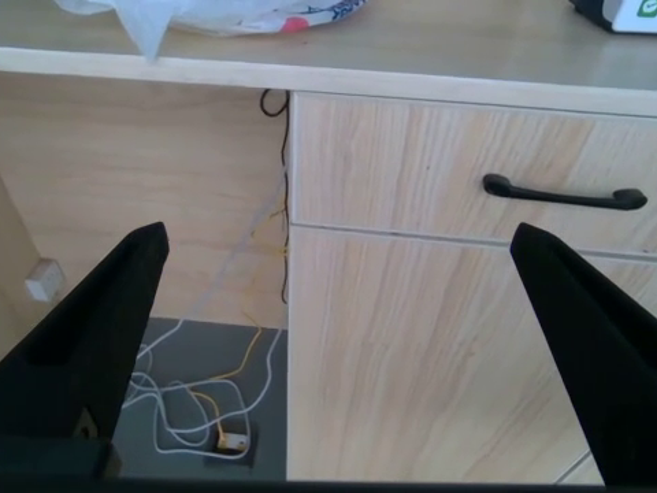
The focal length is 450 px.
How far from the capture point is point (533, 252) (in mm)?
124

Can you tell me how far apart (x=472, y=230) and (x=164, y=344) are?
3.497 ft

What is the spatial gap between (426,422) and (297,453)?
243 millimetres

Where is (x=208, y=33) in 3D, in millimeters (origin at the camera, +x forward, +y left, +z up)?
(362, 94, 168)

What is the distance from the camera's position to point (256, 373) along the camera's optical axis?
1.214 metres

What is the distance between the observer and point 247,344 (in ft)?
4.170

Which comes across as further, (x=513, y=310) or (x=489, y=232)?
(x=513, y=310)

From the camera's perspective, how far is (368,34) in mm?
400

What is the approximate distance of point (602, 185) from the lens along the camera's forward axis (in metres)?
0.393

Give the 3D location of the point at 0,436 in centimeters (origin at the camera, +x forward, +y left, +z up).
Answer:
(6.4, 4.7, -2.7)

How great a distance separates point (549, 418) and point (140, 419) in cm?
93.9

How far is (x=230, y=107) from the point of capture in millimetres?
902

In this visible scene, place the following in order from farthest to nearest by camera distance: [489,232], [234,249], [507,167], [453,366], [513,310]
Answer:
[234,249] > [453,366] > [513,310] > [489,232] > [507,167]

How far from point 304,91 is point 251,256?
0.828 metres

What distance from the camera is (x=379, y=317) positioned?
1.721ft

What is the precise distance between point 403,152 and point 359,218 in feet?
0.257

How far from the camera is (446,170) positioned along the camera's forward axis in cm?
39.3

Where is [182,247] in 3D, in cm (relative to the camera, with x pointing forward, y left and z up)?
(115.0, 36.6, -0.2)

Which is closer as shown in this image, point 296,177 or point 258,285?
point 296,177

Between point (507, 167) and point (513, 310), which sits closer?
point (507, 167)

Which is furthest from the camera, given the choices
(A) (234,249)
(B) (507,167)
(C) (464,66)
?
(A) (234,249)

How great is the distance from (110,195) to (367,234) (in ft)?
2.734

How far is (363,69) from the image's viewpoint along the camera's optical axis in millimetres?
341
